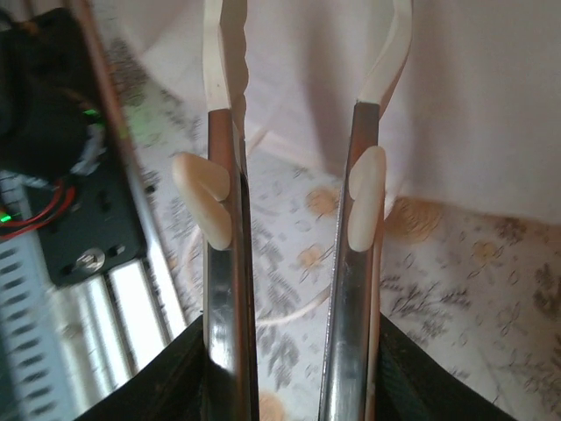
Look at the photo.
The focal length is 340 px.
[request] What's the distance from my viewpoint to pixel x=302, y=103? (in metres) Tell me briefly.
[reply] In this image, the depth of pixel x=302, y=103 is roughly 0.225 metres.
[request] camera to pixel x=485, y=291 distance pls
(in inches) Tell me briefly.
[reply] The estimated depth of pixel x=485, y=291 from the camera is 8.2 inches.
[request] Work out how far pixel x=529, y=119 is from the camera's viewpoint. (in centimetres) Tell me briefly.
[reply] The z-distance from the camera to pixel x=529, y=119 is 21.4 centimetres.
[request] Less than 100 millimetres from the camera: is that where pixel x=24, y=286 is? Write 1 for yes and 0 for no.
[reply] 0
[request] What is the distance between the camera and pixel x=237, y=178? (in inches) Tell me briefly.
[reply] Relative to the camera, pixel x=237, y=178 sits at a depth of 3.4 inches.
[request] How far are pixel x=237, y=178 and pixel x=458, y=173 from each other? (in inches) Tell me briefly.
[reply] In the real scene, pixel x=237, y=178 and pixel x=458, y=173 are separated by 7.1 inches, point to point.
